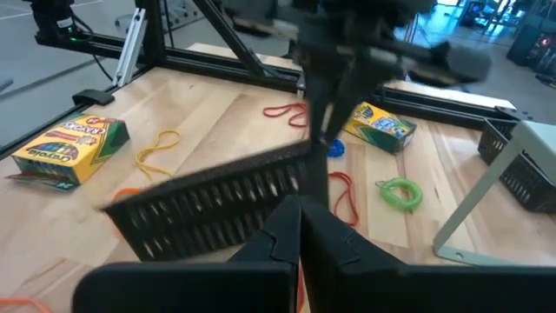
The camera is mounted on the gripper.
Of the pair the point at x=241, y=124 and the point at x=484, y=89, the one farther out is the point at x=484, y=89.
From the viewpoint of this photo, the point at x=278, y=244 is 7 centimetres away.
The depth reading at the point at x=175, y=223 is 18 centimetres.
